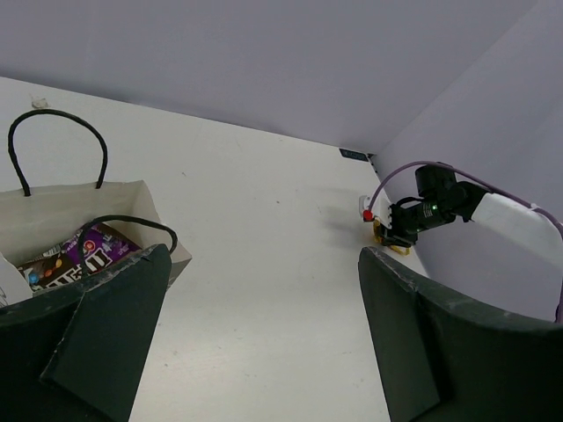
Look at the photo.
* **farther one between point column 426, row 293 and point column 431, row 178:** Point column 431, row 178
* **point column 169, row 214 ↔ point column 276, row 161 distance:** 32 centimeters
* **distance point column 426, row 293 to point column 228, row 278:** 52 centimeters
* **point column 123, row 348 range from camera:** 11 centimeters
